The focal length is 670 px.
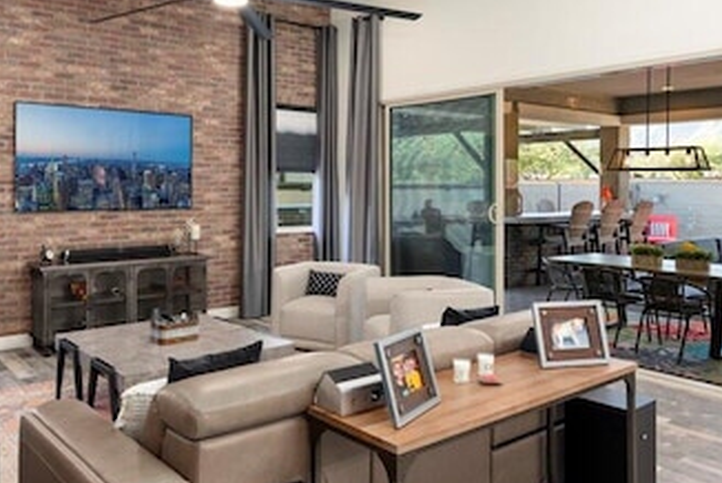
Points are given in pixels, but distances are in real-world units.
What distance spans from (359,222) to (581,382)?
469cm

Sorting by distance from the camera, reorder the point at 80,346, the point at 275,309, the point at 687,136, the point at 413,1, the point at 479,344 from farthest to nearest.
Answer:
the point at 687,136 → the point at 413,1 → the point at 275,309 → the point at 80,346 → the point at 479,344

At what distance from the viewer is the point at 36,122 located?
5350mm

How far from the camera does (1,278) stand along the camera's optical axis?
17.4 feet

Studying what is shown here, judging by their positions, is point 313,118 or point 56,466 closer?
point 56,466

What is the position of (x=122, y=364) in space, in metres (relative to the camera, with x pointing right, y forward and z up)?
(-1.24, 3.45, -0.63)

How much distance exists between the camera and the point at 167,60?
607 centimetres

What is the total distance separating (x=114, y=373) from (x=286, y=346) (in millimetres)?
1015

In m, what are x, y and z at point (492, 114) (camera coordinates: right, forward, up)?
(1.16, 5.99, 1.15)

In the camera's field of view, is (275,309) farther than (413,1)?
No

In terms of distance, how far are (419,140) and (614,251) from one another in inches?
189

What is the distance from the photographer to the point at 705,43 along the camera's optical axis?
4.43 metres

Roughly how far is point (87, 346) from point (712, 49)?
14.1 ft

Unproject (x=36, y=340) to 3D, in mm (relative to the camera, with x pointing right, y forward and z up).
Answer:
(-2613, 5297, -783)

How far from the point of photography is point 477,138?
20.3 ft

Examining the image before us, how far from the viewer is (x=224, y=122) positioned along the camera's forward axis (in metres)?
6.55

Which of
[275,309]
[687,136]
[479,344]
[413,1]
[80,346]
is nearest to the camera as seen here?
[479,344]

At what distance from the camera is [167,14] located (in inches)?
236

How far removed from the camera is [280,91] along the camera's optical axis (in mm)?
6967

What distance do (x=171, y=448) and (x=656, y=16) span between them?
4305 mm

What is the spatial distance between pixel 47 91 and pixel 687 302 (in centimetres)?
548

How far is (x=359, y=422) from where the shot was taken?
1996mm

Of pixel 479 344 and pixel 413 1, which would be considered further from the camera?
pixel 413 1
